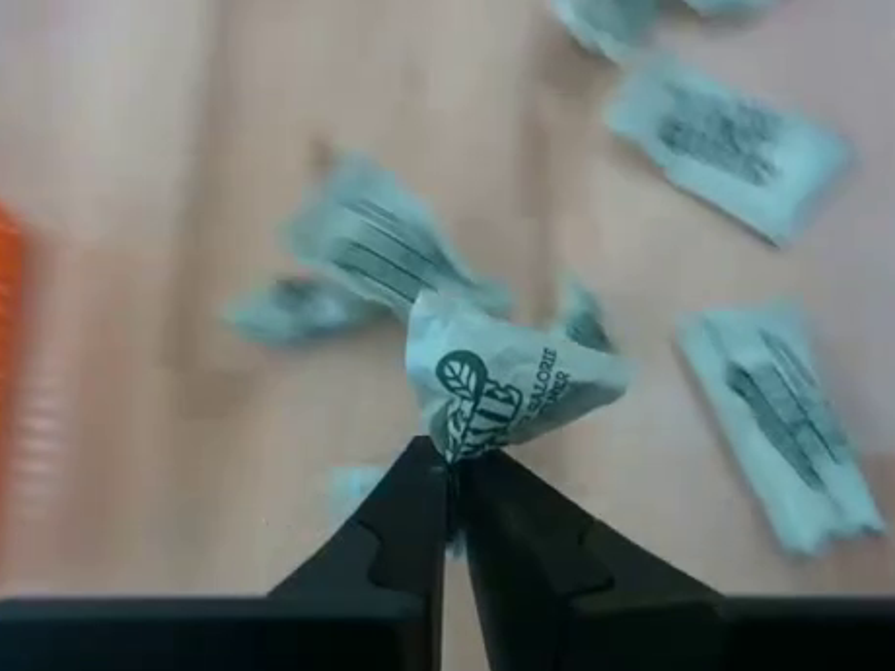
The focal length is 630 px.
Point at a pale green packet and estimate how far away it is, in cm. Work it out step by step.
Location: (744, 343)
Opposite edges: (732, 309), (825, 544)
Apparent span = √((825 − 732)² + (544 − 309)²) = 253 px
Actual span ≈ 5.9 cm
Distance = focal length × actual span / apparent span = 630 × 5.9 / 253 = 14.7 cm
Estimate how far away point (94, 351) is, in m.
0.202
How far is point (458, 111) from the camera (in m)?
0.193
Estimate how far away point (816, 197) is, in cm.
16.4
